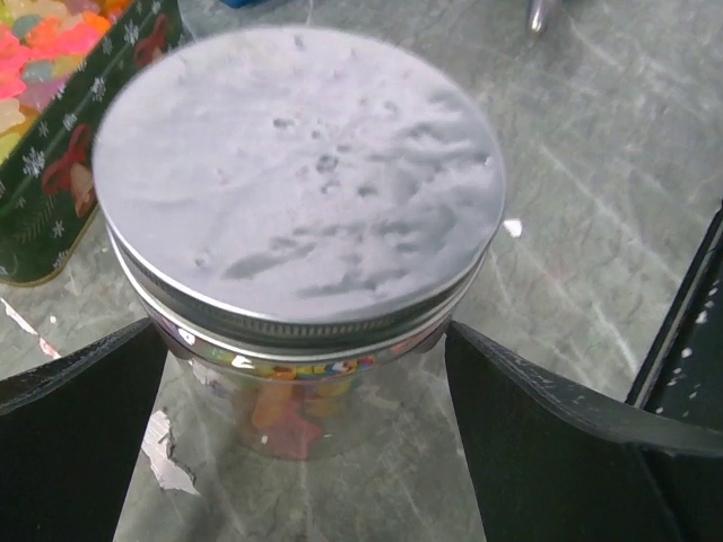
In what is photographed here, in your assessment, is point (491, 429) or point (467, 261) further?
point (491, 429)

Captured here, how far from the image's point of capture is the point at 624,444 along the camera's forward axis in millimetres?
64

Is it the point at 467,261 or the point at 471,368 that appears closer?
the point at 467,261

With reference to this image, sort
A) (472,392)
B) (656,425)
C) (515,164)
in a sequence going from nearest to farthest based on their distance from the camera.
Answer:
(656,425) → (472,392) → (515,164)

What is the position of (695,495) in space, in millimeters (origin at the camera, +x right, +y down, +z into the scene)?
(35, 24, 54)

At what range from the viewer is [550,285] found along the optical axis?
0.217m

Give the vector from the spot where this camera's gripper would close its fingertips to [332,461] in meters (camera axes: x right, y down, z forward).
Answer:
(0.008, 0.048, 0.022)

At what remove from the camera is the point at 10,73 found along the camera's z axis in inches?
9.40

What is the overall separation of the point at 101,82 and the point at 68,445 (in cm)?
16.5

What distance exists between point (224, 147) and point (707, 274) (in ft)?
0.742

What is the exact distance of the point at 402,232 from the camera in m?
0.092

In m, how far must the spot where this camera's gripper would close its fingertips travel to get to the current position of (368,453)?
0.056

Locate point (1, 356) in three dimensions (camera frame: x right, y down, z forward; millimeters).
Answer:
(-138, 33, 175)

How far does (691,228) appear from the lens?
242 mm

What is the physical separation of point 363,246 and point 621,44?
0.314m

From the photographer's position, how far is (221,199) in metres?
0.090

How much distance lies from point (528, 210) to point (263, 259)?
0.603 ft

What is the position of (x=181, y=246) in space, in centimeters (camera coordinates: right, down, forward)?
(-3.1, -0.4, 8.2)

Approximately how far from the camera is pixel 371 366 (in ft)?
0.308

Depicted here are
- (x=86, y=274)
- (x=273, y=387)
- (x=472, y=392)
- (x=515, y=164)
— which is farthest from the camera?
(x=515, y=164)

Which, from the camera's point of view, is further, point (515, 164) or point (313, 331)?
point (515, 164)

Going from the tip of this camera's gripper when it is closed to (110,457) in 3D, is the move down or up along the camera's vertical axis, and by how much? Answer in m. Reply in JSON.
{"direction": "down", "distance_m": 0.025}

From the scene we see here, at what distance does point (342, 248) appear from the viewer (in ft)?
0.287

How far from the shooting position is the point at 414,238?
91 millimetres

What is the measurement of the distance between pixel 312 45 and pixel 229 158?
4.3 cm

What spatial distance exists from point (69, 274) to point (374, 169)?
0.160m

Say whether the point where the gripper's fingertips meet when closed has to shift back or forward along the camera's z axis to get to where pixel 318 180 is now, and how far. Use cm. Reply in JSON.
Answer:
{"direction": "back", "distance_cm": 5.2}
